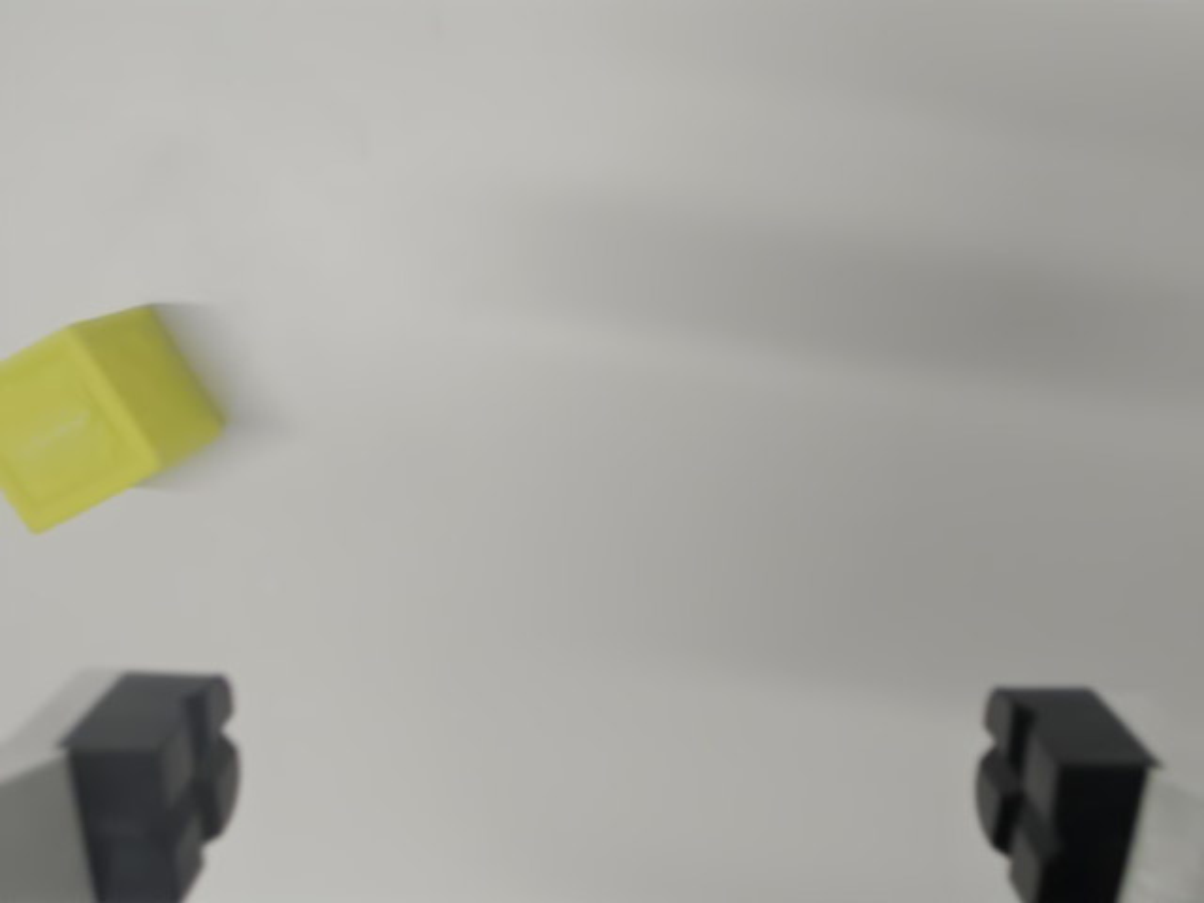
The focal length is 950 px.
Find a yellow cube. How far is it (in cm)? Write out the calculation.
Location: (106, 405)
Edges: (51, 335), (128, 486)
Span in pixels = √((128 - 51)² + (486 - 335)²) = 169 px
Real span ≈ 5.4 cm
Depth = focal length × real span / span in pixels = 950 × 5.4 / 169 = 30.4 cm
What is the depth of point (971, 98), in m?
0.335
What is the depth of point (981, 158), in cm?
34.0
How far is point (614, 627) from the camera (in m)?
0.390
